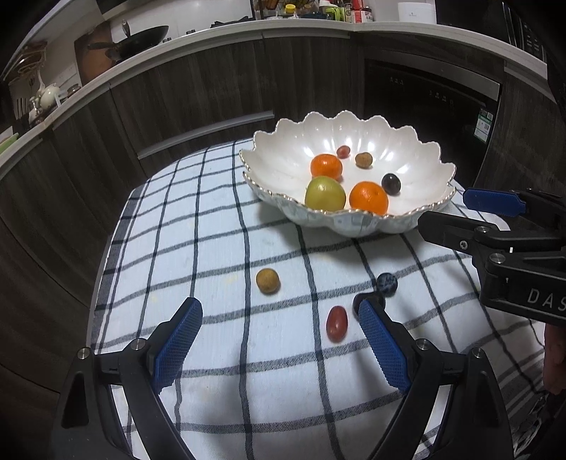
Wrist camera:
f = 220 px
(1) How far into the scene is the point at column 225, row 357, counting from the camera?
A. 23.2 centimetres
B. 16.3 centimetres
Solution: B.
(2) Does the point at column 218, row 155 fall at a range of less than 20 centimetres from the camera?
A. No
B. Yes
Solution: A.
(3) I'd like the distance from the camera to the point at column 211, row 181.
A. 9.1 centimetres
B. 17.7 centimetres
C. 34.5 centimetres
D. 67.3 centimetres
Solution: C.
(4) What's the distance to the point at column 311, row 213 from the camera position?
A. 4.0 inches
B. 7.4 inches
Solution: B.
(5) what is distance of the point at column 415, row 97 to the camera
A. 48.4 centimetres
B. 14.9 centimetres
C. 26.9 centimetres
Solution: A.
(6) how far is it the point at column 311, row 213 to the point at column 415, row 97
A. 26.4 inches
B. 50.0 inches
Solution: A.
